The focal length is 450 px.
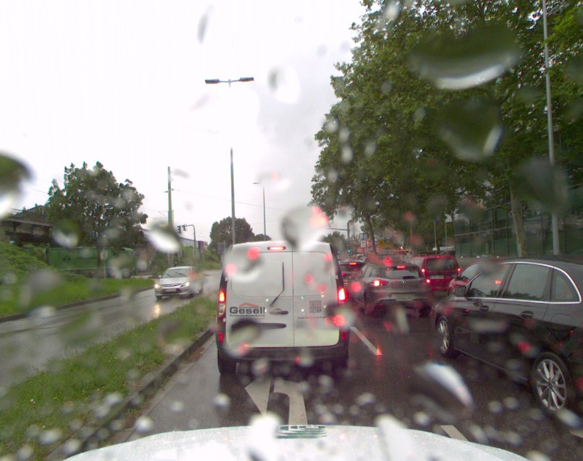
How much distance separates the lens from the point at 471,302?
5.85 meters

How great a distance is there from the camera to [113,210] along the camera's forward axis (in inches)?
1237

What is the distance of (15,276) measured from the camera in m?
27.6

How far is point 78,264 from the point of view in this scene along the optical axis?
4987cm

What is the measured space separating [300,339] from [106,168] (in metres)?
30.2

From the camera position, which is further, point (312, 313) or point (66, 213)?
point (66, 213)

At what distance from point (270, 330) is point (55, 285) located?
2687 centimetres

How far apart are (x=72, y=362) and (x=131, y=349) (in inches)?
41.0

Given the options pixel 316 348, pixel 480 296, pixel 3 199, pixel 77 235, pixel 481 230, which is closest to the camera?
pixel 316 348

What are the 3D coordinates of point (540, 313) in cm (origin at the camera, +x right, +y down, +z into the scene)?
(245, 81, 441)

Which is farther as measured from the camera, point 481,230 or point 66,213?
point 481,230

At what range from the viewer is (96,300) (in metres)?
21.8

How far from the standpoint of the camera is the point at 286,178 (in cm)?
569

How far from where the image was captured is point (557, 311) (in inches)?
163

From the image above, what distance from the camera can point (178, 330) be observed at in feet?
25.3

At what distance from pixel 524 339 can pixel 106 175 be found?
108 ft

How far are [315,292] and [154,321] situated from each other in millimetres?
5882

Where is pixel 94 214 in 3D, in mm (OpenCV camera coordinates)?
(-14592, -1129, 32709)

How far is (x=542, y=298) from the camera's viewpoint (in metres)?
4.47

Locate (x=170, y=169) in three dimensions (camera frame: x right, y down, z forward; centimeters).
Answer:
(-1449, -705, 5337)

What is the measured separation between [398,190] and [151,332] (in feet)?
92.7

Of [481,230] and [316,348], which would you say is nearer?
[316,348]

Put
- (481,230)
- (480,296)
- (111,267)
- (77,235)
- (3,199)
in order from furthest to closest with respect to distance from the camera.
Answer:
(111,267), (481,230), (77,235), (3,199), (480,296)
